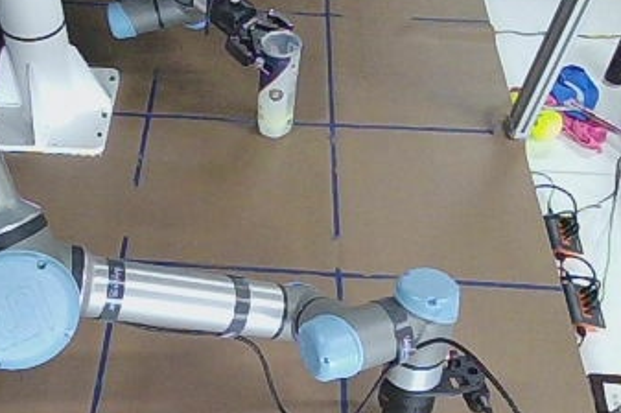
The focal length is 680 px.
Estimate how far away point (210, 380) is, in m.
1.12
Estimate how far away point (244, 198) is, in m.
1.35
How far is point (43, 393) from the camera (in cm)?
110.0
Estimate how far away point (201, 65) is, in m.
1.58
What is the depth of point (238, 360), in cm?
113.4
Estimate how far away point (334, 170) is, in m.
1.39
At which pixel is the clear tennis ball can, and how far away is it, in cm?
(281, 56), 128.3 cm
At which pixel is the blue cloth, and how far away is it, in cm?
(574, 83), 168.7 cm
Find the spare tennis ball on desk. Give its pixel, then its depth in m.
(546, 126), 1.552 m
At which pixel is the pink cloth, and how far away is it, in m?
(588, 133), 1.572 m
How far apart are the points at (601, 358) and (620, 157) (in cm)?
56.1
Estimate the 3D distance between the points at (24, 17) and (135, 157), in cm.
33.3
